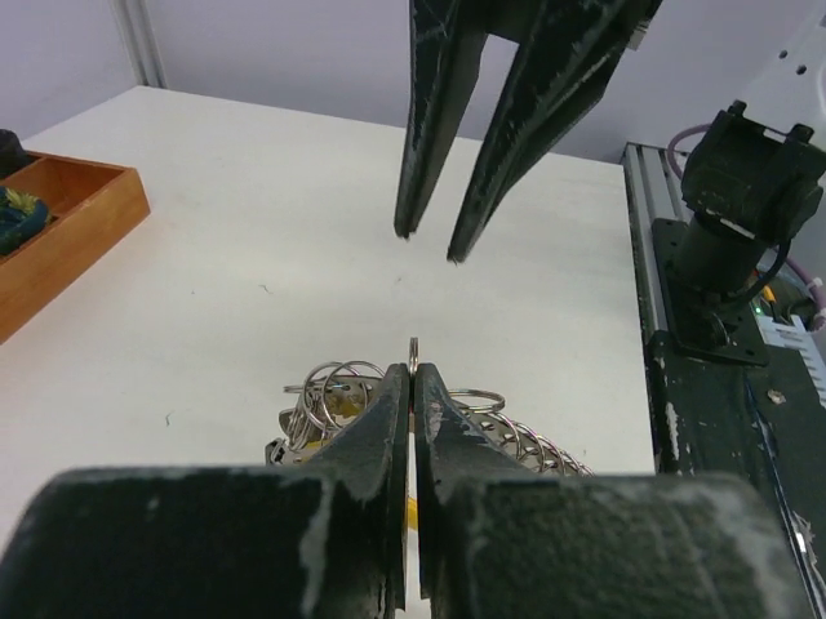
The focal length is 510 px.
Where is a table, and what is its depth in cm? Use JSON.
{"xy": [258, 258], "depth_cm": 44.7}
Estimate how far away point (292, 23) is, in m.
0.69
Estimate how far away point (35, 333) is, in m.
0.36
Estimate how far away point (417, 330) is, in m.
0.39
